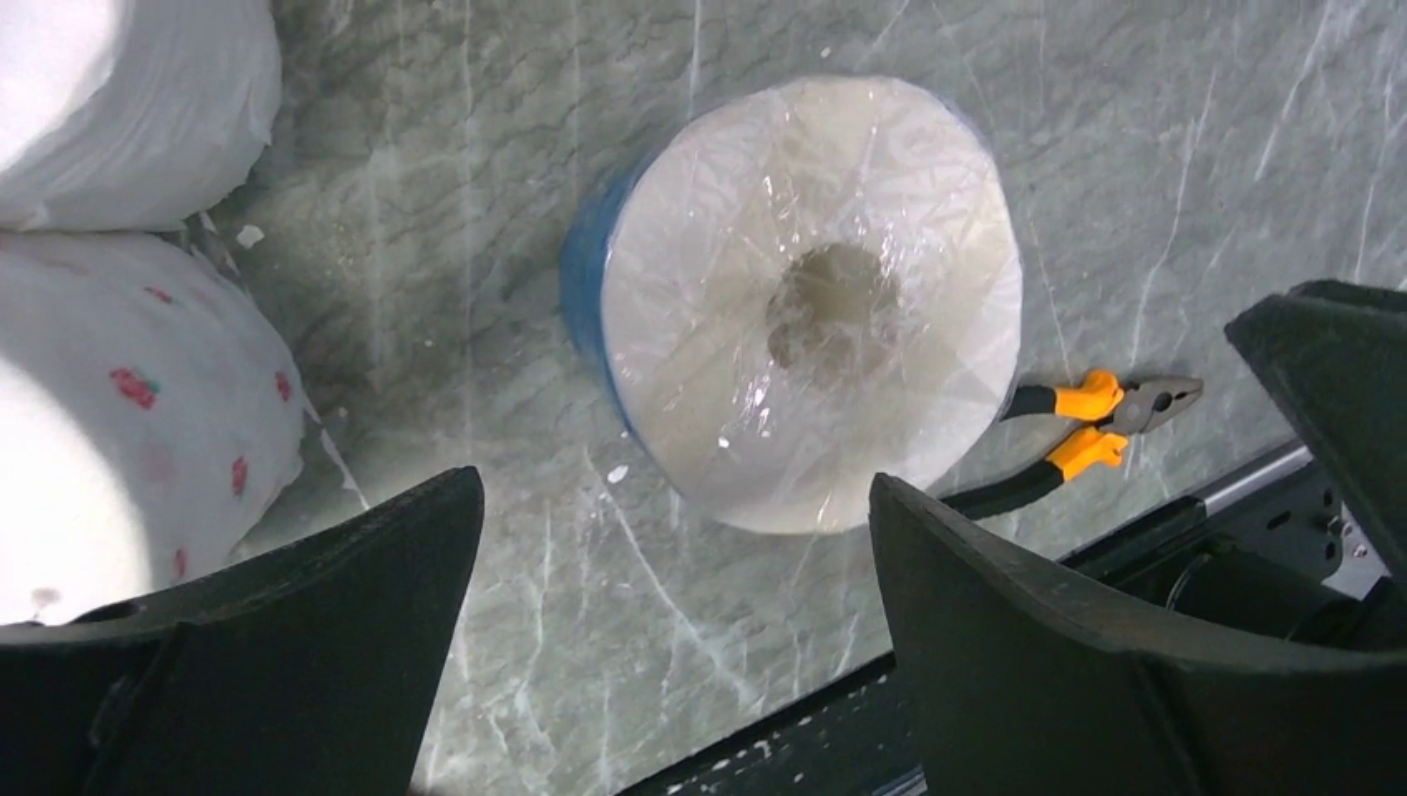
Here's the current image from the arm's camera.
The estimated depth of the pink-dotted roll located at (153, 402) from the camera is 5.7 inches.
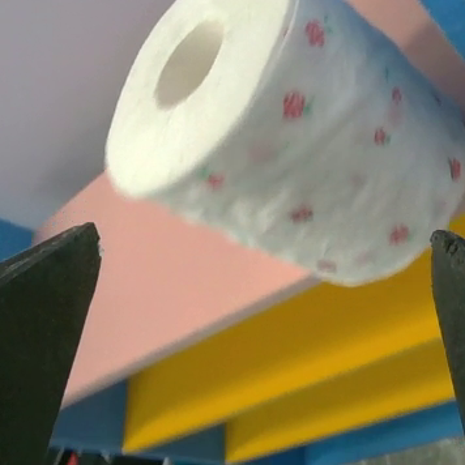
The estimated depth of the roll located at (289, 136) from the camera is 7.4 inches.
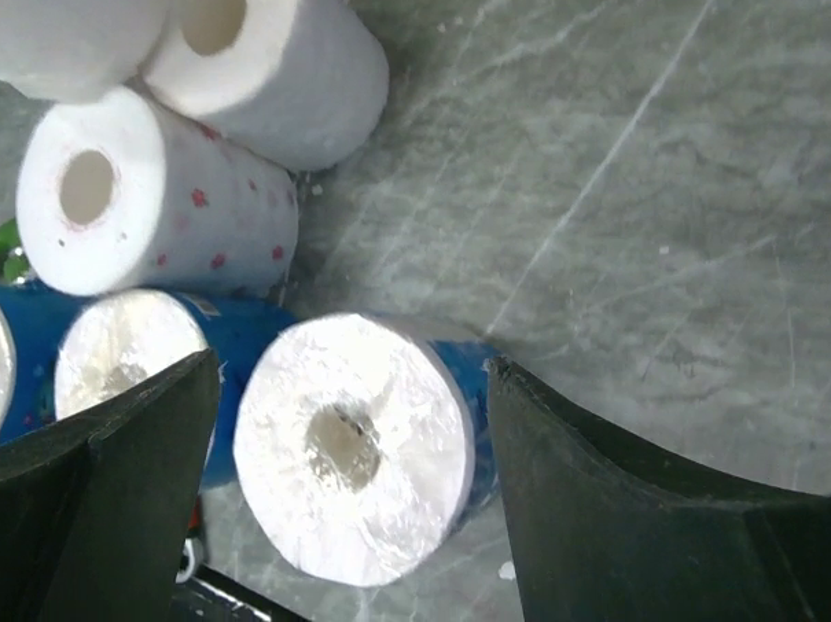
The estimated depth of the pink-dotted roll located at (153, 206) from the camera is 11.0 inches.
